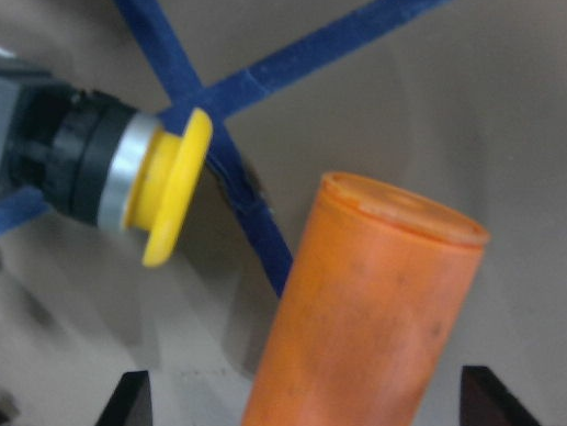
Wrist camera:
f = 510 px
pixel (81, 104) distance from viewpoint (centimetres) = 11
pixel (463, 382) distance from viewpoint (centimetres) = 15
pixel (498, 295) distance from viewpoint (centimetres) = 18
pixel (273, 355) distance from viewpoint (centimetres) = 14
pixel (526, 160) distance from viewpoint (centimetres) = 17
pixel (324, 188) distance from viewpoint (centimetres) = 13
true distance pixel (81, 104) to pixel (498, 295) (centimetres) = 15
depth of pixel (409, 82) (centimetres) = 15
